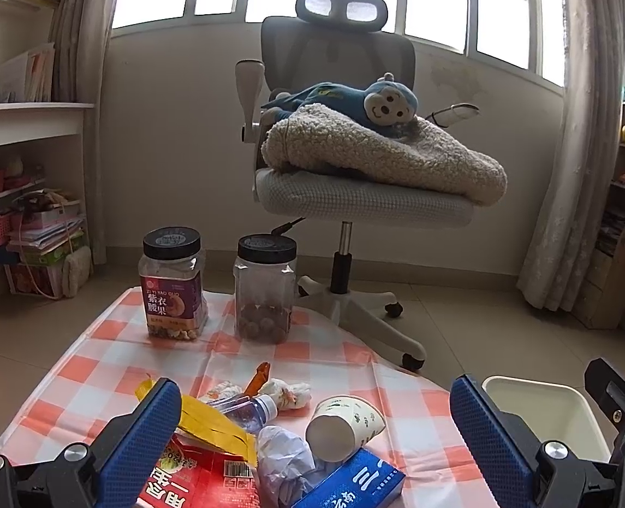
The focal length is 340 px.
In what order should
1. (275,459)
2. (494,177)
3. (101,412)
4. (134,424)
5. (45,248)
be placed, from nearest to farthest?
1. (134,424)
2. (275,459)
3. (101,412)
4. (494,177)
5. (45,248)

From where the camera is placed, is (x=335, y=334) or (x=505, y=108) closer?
(x=335, y=334)

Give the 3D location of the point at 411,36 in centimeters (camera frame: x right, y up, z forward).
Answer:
(41.6, 95.1, 118.9)

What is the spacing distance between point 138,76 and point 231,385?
1332 millimetres

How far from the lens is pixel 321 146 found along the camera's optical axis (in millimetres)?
592

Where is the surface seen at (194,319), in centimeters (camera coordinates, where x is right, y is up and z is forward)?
(-19.0, -10.3, 51.0)

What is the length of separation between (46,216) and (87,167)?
0.294m

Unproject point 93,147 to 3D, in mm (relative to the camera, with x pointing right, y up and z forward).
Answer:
(-888, 459, 1117)

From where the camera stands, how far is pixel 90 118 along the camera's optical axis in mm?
1074

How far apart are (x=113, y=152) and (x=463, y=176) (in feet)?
4.365

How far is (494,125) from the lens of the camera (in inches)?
50.17

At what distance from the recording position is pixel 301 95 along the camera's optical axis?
0.758 meters

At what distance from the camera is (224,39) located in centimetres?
112.1

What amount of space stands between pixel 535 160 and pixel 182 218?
5.415 ft

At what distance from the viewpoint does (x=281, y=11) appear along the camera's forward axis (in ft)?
3.667

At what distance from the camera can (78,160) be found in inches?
44.22

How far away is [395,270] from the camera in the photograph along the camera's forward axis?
1.475 m

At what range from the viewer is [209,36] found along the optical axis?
3.646ft

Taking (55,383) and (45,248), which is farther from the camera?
(45,248)

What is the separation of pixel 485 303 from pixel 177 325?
132.0 cm

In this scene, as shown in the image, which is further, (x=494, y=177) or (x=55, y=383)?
(x=494, y=177)

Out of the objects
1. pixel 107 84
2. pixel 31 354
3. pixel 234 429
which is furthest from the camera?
pixel 107 84

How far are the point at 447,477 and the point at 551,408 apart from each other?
316 mm
